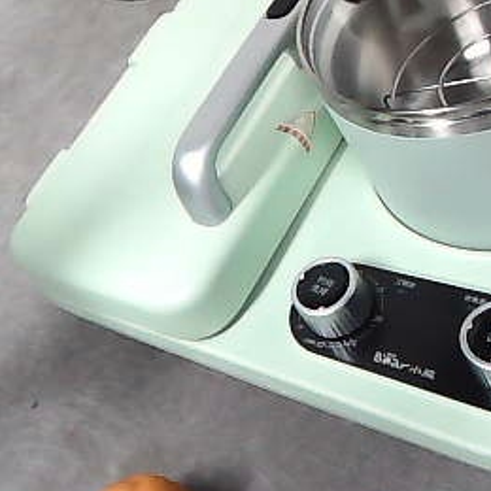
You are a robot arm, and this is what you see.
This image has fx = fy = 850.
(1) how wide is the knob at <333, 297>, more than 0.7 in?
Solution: Yes
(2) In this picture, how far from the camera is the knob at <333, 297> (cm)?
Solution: From where the picture was taken, the knob at <333, 297> is about 38.3 cm away.
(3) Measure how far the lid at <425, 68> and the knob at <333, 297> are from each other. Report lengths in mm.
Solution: The distance from the lid at <425, 68> to the knob at <333, 297> is 116 mm.
